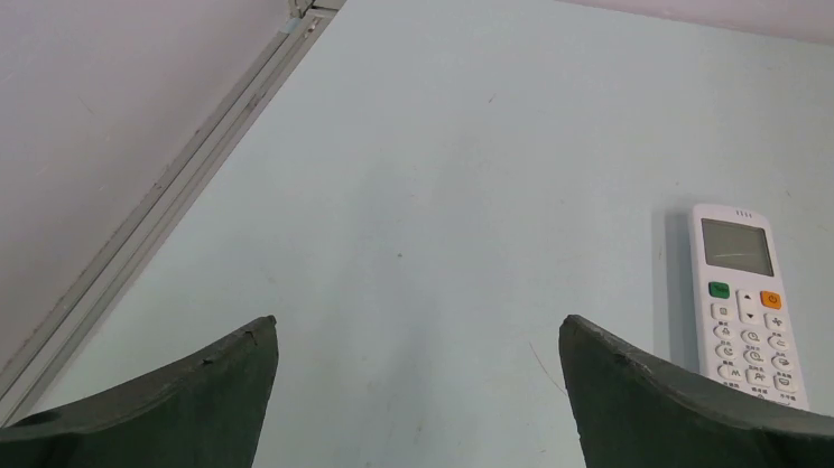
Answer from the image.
Measured against the claw, the white remote control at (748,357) lies right.
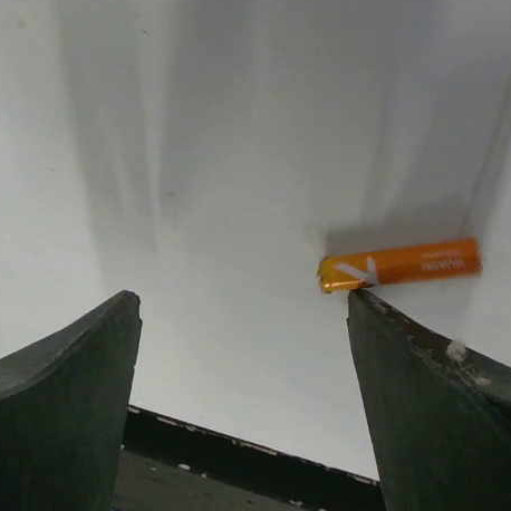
Measured against the claw, the small orange cylindrical battery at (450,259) lies right.
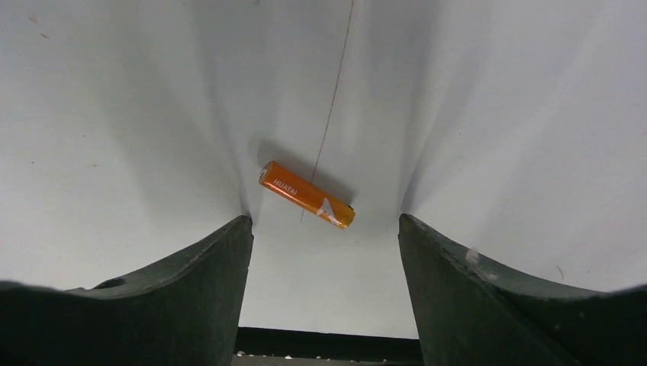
Measured against the claw, the orange battery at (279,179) lies left.
